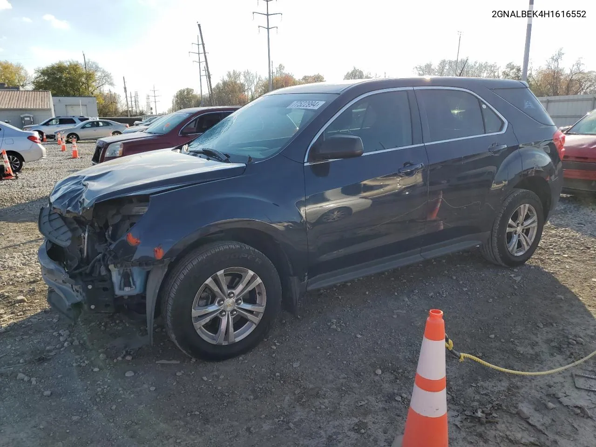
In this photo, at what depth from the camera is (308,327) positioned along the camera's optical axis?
3.75 m

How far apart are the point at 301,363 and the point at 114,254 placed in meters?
1.48

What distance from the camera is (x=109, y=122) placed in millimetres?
29234

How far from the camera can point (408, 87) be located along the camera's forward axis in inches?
157

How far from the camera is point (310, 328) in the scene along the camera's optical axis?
3.72 metres

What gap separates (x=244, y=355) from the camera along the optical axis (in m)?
3.32

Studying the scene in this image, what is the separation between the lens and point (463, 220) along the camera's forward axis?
4250mm

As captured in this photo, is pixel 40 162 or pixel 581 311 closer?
pixel 581 311

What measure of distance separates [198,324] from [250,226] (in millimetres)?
753

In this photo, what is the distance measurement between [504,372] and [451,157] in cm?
187

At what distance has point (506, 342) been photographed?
3502 millimetres

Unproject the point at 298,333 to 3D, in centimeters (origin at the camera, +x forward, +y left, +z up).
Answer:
(365, 0, -89)

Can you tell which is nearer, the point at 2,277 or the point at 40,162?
the point at 2,277

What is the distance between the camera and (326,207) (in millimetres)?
3398

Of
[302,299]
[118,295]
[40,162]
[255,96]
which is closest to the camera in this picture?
[118,295]

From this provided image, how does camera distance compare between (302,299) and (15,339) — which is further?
(302,299)

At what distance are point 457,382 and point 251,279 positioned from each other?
1.54 metres

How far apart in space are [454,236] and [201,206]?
2.50 meters

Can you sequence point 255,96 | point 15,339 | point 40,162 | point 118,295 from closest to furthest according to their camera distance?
point 118,295, point 15,339, point 40,162, point 255,96

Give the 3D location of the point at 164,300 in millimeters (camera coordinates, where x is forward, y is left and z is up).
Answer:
(2994, 886, -510)

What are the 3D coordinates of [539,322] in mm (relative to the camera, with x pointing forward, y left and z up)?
(3803, -2030, -832)

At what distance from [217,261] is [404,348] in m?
1.56

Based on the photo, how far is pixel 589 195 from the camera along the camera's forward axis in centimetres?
772
